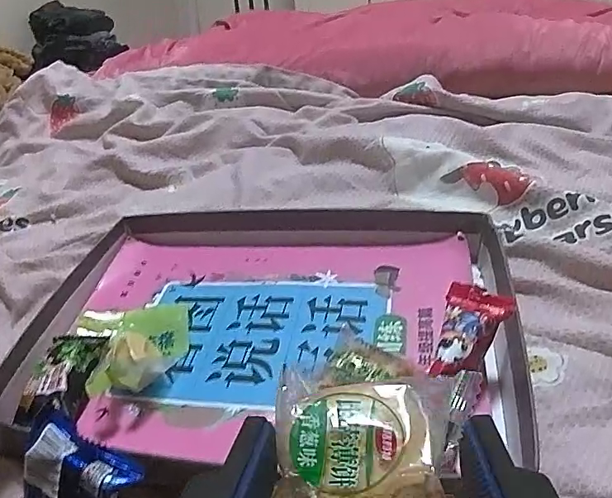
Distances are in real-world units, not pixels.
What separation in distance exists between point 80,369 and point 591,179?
447 mm

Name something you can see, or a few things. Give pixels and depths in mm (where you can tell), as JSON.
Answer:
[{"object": "red stick packet", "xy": [472, 328], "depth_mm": 239}, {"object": "shallow tray", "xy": [505, 290]}, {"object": "blue packet", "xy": [76, 485], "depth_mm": 187}, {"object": "round cake", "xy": [357, 447], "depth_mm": 105}, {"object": "pink duvet", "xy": [543, 50], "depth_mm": 695}, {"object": "green candy", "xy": [142, 352], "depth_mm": 275}]

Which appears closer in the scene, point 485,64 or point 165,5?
point 485,64

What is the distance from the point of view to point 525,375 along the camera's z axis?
223 millimetres

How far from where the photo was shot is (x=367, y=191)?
1.542ft

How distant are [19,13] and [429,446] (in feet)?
8.004

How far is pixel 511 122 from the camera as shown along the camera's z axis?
543 mm

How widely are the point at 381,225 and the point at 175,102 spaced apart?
426 mm

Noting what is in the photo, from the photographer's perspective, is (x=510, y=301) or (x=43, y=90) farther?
(x=43, y=90)

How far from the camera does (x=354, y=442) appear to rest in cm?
10.6

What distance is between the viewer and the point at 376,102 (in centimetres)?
61.2

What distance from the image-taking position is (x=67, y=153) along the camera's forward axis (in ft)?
2.028

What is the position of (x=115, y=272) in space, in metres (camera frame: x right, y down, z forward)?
(-0.155, 0.016, 0.391)

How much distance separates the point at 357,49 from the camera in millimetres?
736

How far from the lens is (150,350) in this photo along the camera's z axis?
0.282 metres

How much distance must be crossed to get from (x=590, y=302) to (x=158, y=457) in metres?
0.272

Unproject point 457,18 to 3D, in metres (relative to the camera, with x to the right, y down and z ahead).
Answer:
(0.256, -0.416, 0.809)

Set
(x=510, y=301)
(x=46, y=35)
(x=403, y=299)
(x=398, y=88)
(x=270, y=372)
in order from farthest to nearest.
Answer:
(x=46, y=35)
(x=398, y=88)
(x=403, y=299)
(x=270, y=372)
(x=510, y=301)
